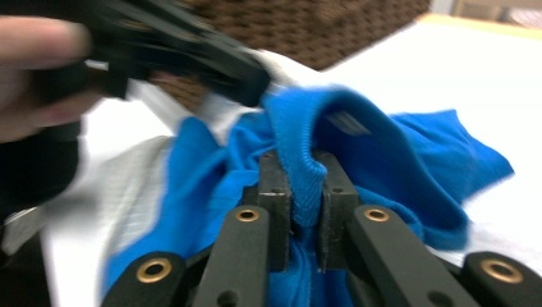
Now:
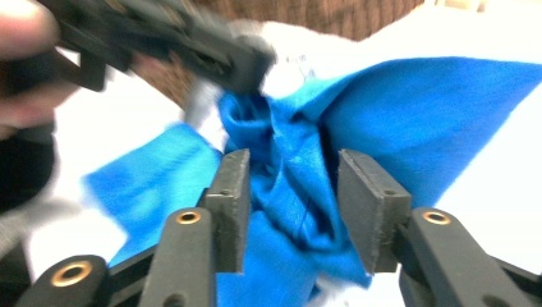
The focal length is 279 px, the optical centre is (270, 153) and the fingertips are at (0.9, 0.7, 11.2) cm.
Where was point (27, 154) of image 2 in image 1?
[57, 156]
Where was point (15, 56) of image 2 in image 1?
[49, 66]
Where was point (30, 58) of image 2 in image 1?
[61, 68]
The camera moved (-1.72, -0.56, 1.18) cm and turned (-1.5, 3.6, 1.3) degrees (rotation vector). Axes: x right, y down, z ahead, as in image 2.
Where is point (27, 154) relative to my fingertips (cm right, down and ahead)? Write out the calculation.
Same point in image 1: (57, 156)
Lens distortion: small
Without the rotation = (57, 156) rotated by (1.5, -3.6, -1.3) degrees = (28, 154)
Parallax in x = 28 - 27 = 1 px, too small to triangulate
Depth by eye ~ 16.8 cm
Right of the camera ~ -14.8 cm
Down from the camera ~ 0.1 cm
Offset = (right, down, depth) - fingertips = (-14.8, 0.1, 16.8) - (0.9, 0.7, 11.2) = (-15.7, -0.6, 5.6) cm
Between the fingers? no
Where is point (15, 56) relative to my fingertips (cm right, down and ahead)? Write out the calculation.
Same point in image 1: (49, 66)
Lens distortion: too large to triangulate
Depth by eye ~ 12.2 cm
Right of the camera = (x - centre x) * depth / focal length = (15 - 270) * 12.2 / 279 = -11.2 cm
Down from the camera = (y - centre y) * depth / focal length = (56 - 153) * 12.2 / 279 = -4.2 cm
Offset = (right, down, depth) - fingertips = (-11.2, -4.2, 12.2) - (0.9, 0.7, 11.2) = (-12.1, -4.9, 1.0) cm
Between the fingers? no
